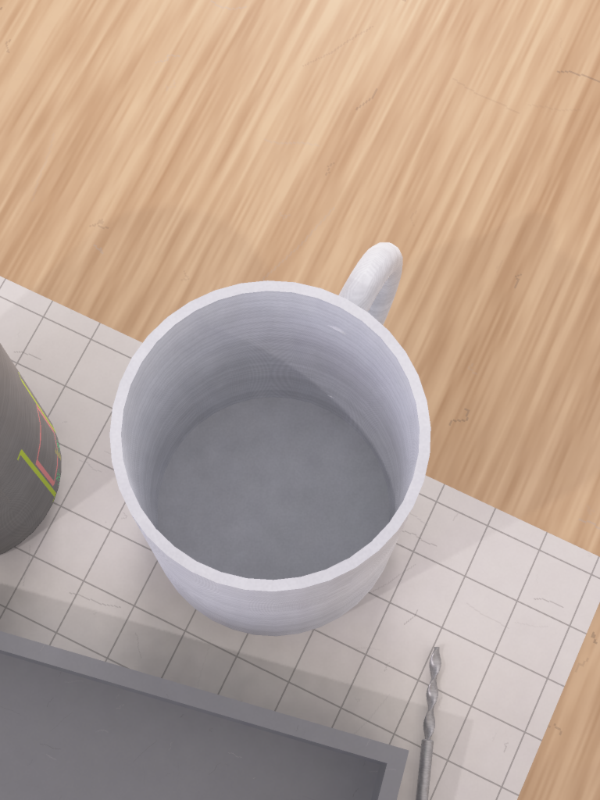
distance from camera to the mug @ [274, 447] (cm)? 46.2 centimetres
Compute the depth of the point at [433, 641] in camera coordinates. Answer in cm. 44.9 centimetres
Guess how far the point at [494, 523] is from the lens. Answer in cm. 46.0 centimetres
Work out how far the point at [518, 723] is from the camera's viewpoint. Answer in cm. 44.1 centimetres
